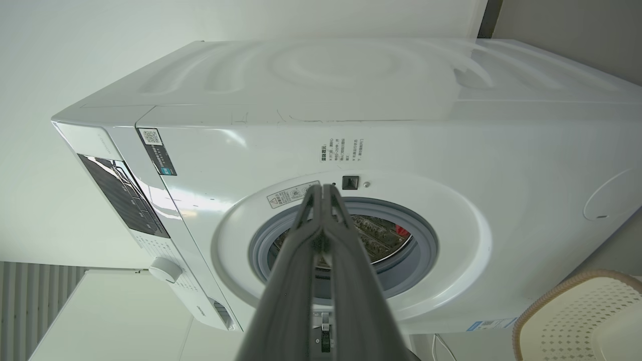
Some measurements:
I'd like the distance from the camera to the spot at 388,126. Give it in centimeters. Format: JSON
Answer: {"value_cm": 26.5}
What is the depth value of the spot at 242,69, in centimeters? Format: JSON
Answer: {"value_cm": 42.4}
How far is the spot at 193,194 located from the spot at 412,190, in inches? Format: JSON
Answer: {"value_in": 11.7}
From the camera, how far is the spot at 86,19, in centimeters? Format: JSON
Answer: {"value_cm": 69.3}
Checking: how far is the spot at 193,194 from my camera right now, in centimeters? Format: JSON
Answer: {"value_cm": 32.6}
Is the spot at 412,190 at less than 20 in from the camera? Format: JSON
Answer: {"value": true}
